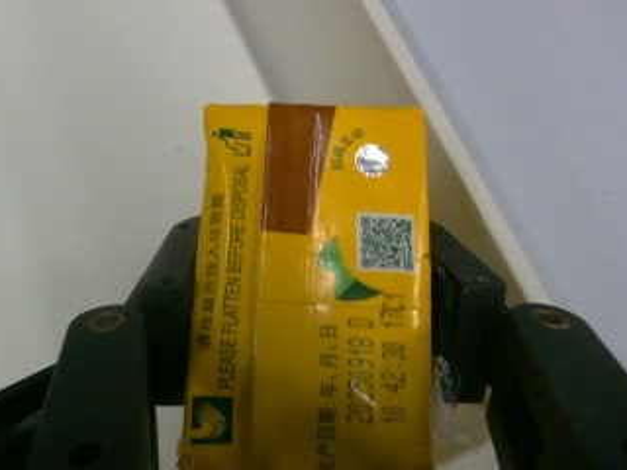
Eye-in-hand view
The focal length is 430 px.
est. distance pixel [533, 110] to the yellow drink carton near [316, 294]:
180mm
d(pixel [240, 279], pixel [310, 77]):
143mm
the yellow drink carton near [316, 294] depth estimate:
72mm
